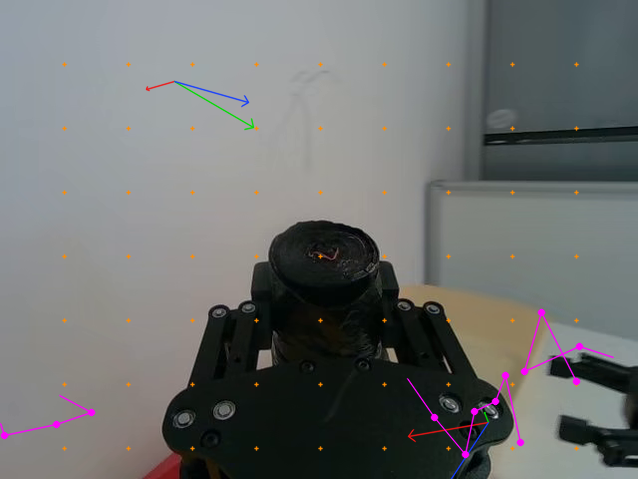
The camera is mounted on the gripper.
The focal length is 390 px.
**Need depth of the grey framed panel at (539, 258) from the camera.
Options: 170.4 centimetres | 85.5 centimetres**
85.5 centimetres

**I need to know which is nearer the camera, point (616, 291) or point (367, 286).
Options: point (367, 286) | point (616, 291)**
point (367, 286)

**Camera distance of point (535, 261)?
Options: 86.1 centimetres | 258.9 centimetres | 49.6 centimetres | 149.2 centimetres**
86.1 centimetres

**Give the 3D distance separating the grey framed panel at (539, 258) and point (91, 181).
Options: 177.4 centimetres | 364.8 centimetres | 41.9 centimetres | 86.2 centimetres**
86.2 centimetres

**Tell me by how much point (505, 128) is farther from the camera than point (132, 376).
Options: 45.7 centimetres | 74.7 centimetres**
74.7 centimetres

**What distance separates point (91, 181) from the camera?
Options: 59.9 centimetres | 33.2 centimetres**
33.2 centimetres

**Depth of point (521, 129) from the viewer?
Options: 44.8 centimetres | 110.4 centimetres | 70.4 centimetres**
110.4 centimetres

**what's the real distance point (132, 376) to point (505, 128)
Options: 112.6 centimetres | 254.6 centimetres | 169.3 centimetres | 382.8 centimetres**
112.6 centimetres

